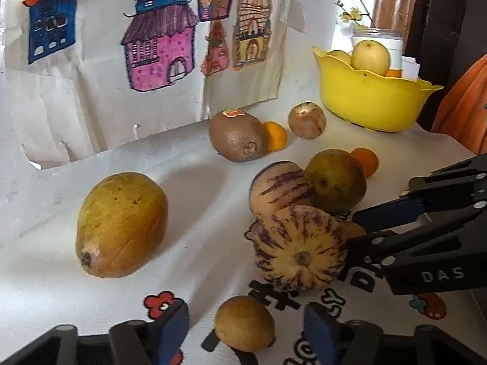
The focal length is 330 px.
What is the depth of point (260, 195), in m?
0.218
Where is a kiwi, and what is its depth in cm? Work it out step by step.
Location: (237, 135)
Edge pixels: (210, 140), (265, 129)
Size in the image = sqrt((265 - 210)^2 + (140 - 129)^2) = 56 px
Actual size ≈ 5.4 cm
Depth = focal length * actual size / size in the image = 330 * 5.4 / 56 = 31.8 cm
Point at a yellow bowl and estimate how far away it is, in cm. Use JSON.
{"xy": [375, 101], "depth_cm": 40.9}
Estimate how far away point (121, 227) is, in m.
0.156
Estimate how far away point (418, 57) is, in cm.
63.8
